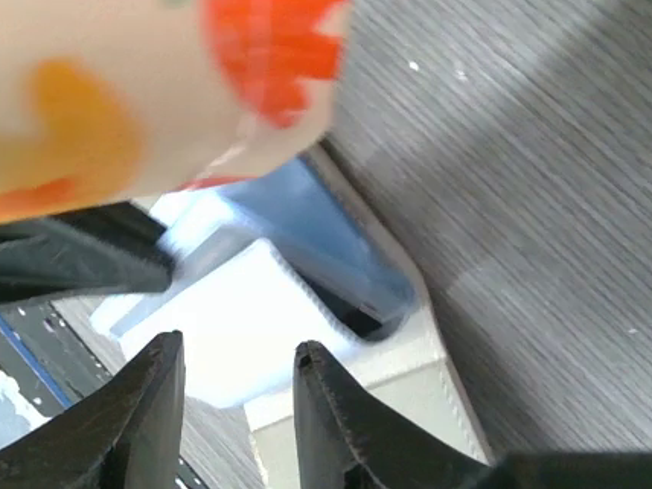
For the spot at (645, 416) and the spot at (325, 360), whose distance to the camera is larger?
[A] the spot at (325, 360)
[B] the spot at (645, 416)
[B] the spot at (645, 416)
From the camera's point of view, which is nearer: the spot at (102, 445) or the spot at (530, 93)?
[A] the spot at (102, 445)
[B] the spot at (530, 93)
[A] the spot at (102, 445)
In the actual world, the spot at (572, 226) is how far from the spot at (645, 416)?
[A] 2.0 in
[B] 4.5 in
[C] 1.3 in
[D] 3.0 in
[A] 2.0 in
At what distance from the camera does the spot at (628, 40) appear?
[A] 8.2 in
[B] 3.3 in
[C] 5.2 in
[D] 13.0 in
[C] 5.2 in
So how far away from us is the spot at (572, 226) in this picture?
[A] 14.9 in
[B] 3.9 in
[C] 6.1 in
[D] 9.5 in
[C] 6.1 in
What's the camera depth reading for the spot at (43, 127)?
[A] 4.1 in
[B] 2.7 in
[B] 2.7 in
